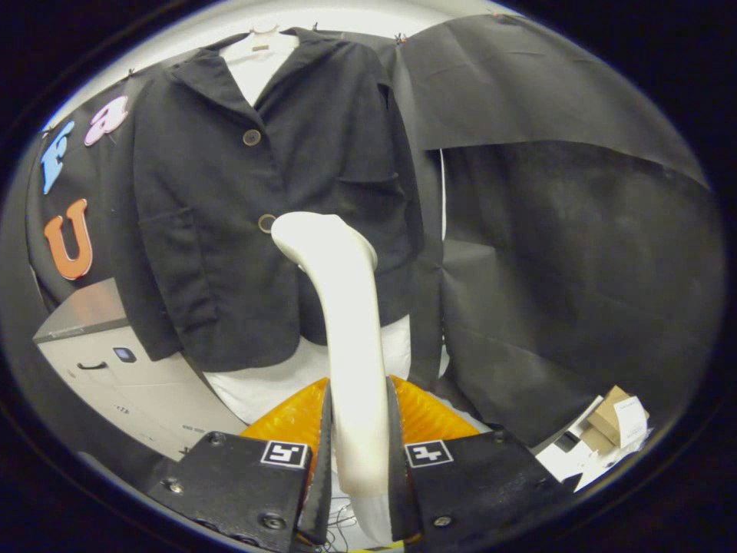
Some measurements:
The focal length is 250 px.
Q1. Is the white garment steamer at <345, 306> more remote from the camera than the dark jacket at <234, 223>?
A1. no

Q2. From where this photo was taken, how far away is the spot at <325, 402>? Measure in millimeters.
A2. Estimated at 103 millimeters.

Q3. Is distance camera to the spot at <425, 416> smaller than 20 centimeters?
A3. yes

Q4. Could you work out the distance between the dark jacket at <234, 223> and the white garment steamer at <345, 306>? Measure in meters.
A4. 0.201 meters or so.

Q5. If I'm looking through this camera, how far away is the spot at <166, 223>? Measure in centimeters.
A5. The camera is 20.6 centimeters from the spot at <166, 223>.

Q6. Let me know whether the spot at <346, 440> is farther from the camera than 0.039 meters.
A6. yes

